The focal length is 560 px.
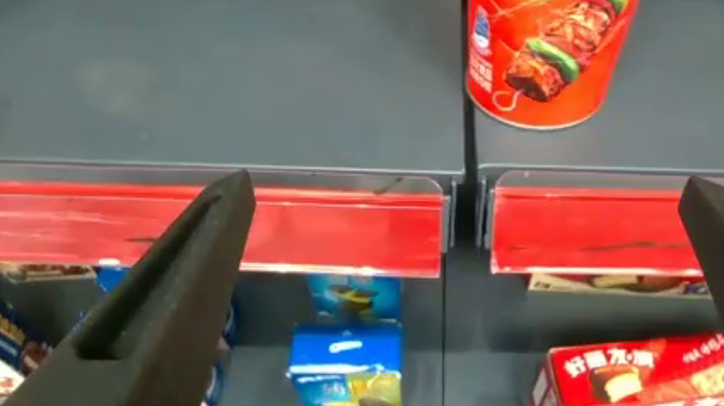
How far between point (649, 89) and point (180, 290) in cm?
23.7

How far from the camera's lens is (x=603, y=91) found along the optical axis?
235mm

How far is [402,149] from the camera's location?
0.786 feet

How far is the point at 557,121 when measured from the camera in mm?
234

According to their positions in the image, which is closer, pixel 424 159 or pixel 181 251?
pixel 181 251

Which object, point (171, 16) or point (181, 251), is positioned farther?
point (171, 16)

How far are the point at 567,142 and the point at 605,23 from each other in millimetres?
54

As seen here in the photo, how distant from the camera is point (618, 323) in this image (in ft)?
1.966

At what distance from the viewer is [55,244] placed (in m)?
0.264

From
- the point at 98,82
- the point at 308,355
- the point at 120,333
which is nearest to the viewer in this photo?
the point at 120,333

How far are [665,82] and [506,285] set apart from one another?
42.4cm

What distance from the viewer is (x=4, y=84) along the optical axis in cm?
29.2

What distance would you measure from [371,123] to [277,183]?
50 millimetres

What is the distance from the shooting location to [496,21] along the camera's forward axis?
0.687 feet

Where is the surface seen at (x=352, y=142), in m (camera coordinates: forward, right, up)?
(0.245, -0.003, 0.027)

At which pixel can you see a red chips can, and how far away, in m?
(557, 5), 0.193 m

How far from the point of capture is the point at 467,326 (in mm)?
623

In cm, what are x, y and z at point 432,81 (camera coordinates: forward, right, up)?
(26.4, 3.5, 5.9)
